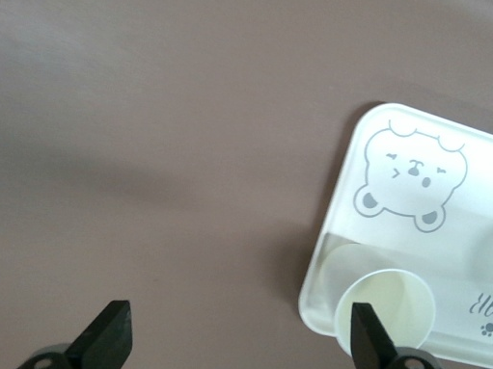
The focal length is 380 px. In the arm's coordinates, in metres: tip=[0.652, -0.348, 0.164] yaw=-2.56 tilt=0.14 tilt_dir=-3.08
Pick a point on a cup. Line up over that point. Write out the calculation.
Cup: pixel (356, 276)
Spot straight below the gripper: (230, 222)
Error right in the picture ≈ 0.089 m
Error up in the picture ≈ -0.025 m
Picture right, in the arm's axes = (cos(yaw), sin(yaw)) = (cos(-2.56), sin(-2.56)) = (-0.836, -0.549)
Picture up, in the arm's axes = (-sin(yaw), cos(yaw)) = (0.549, -0.836)
Move = error right × picture right + error up × picture up = 0.089 × (-0.836, -0.549) + (-0.025) × (0.549, -0.836) = (-0.088, -0.028) m
Goal = tip + move = (0.652, -0.348) + (-0.088, -0.028) = (0.564, -0.376) m
Length of the move = √((-0.088)² + (-0.028)²) = 0.092 m
Lined up to begin with (within 0.02 m)? 0.092 ≥ 0.02, so no
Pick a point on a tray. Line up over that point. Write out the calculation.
Tray: pixel (485, 191)
Spot straight below the gripper: (230, 222)
Error right in the picture ≈ 0.242 m
Error up in the picture ≈ 0.019 m
Picture right, in the arm's axes = (cos(yaw), sin(yaw)) = (cos(-2.56), sin(-2.56)) = (-0.836, -0.549)
Picture up, in the arm's axes = (-sin(yaw), cos(yaw)) = (0.549, -0.836)
Move = error right × picture right + error up × picture up = 0.242 × (-0.836, -0.549) + 0.019 × (0.549, -0.836) = (-0.192, -0.149) m
Goal = tip + move = (0.652, -0.348) + (-0.192, -0.149) = (0.460, -0.497) m
Length of the move = √((-0.192)² + (-0.149)²) = 0.243 m
Lined up to begin with (within 0.02 m)? 0.243 ≥ 0.02, so no
